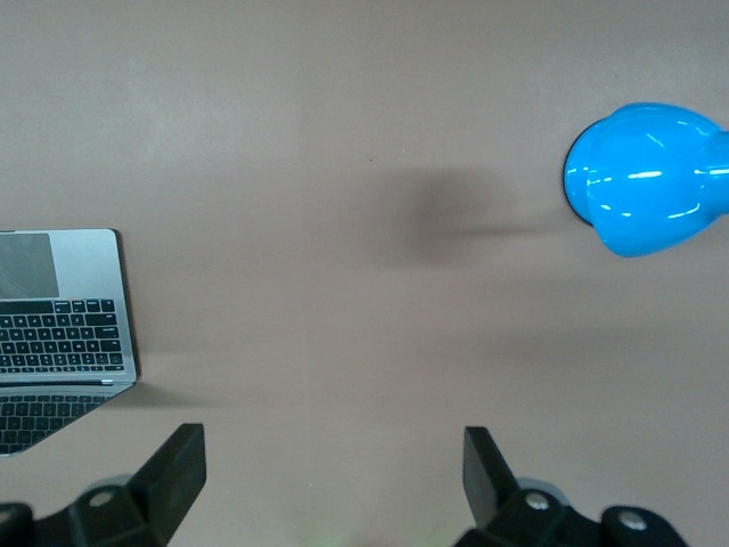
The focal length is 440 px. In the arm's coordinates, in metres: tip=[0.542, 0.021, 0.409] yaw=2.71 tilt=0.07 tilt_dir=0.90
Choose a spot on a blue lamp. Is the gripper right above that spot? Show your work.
Blue lamp: at (646, 171)
Going straight down, the gripper lands at: (361, 262)
Error right in the image ≈ 0.213 m
Error up in the image ≈ 0.101 m
Image right, in the arm's axes = (cos(yaw), sin(yaw)) = (cos(2.71), sin(2.71)) = (-0.908, 0.418)
Image up, in the arm's axes = (-sin(yaw), cos(yaw)) = (-0.418, -0.908)
Move = error right × image right + error up × image up = 0.213 × (-0.908, 0.418) + 0.101 × (-0.418, -0.908) = (-0.236, -0.003) m
New position = tip + move = (0.542, 0.021) + (-0.236, -0.003) = (0.306, 0.018) m
Distance to move = √((-0.236)² + (-0.003)²) = 0.236 m
Lined up (within 0.02 m)? 0.236 ≥ 0.02, so no
